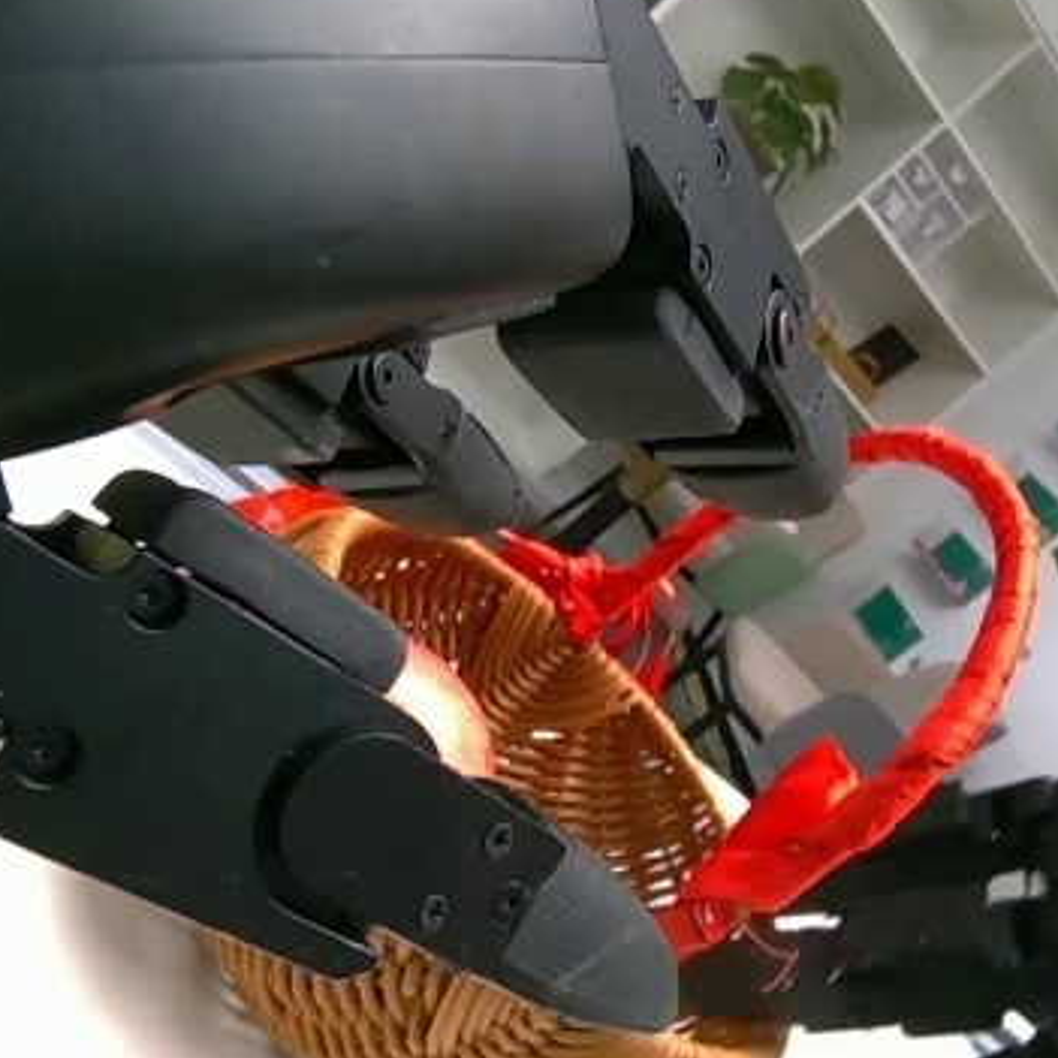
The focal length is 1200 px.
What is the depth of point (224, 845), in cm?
9.7
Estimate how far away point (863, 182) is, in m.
3.663
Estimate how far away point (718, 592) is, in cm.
348.6
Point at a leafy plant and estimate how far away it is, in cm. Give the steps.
Position in the image: (782, 107)
Edge pixels: (763, 55), (820, 168)
Size in the image = √((820 − 763)² + (168 − 55)²) = 127 px
Actual size ≈ 38.7 cm
Depth = focal length × actual size ÷ size in the image = 1200 × 38.7 ÷ 127 = 365.7 cm
